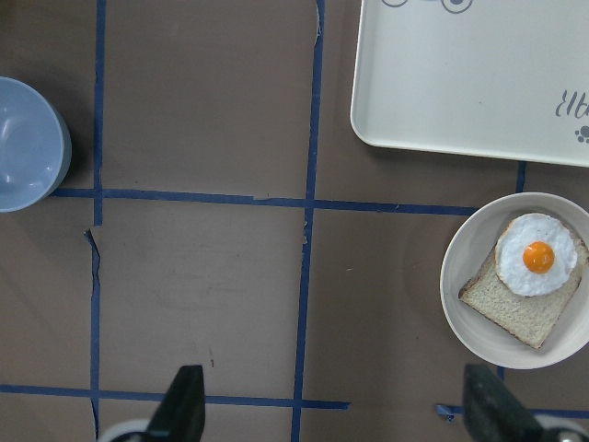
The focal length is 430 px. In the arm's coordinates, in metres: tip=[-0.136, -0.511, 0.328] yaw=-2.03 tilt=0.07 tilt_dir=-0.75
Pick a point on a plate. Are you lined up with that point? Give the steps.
Plate: at (483, 338)
Where the gripper would land: (304, 260)
Gap right in the picture ≈ 0.204 m
Gap up in the picture ≈ -0.093 m
Picture right, in the arm's axes = (cos(yaw), sin(yaw)) = (cos(-2.03), sin(-2.03)) = (-0.443, -0.896)
Picture up, in the arm's axes = (-sin(yaw), cos(yaw)) = (0.896, -0.443)
Move = gap right × picture right + gap up × picture up = 0.204 × (-0.443, -0.896) + (-0.093) × (0.896, -0.443) = (-0.174, -0.142) m
Goal = tip + move = (-0.136, -0.511) + (-0.174, -0.142) = (-0.310, -0.653) m
Distance to move = √((-0.174)² + (-0.142)²) = 0.225 m
Lined up (within 0.02 m)? 0.225 ≥ 0.02, so no
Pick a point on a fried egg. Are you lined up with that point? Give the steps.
Fried egg: at (535, 250)
Where the gripper would land: (304, 260)
Gap right in the picture ≈ 0.250 m
Gap up in the picture ≈ 0.009 m
Picture right, in the arm's axes = (cos(yaw), sin(yaw)) = (cos(-2.03), sin(-2.03)) = (-0.443, -0.896)
Picture up, in the arm's axes = (-sin(yaw), cos(yaw)) = (0.896, -0.443)
Move = gap right × picture right + gap up × picture up = 0.250 × (-0.443, -0.896) + 0.009 × (0.896, -0.443) = (-0.103, -0.228) m
Goal = tip + move = (-0.136, -0.511) + (-0.103, -0.228) = (-0.239, -0.739) m
Distance to move = √((-0.103)² + (-0.228)²) = 0.250 m
Lined up (within 0.02 m)? 0.250 ≥ 0.02, so no
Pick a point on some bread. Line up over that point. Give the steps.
Bread: at (528, 318)
Where the gripper would land: (304, 260)
Gap right in the picture ≈ 0.251 m
Gap up in the picture ≈ -0.070 m
Picture right, in the arm's axes = (cos(yaw), sin(yaw)) = (cos(-2.03), sin(-2.03)) = (-0.443, -0.896)
Picture up, in the arm's axes = (-sin(yaw), cos(yaw)) = (0.896, -0.443)
Move = gap right × picture right + gap up × picture up = 0.251 × (-0.443, -0.896) + (-0.070) × (0.896, -0.443) = (-0.174, -0.194) m
Goal = tip + move = (-0.136, -0.511) + (-0.174, -0.194) = (-0.310, -0.705) m
Distance to move = √((-0.174)² + (-0.194)²) = 0.261 m
Lined up before moving (within 0.02 m)? 0.261 ≥ 0.02, so no
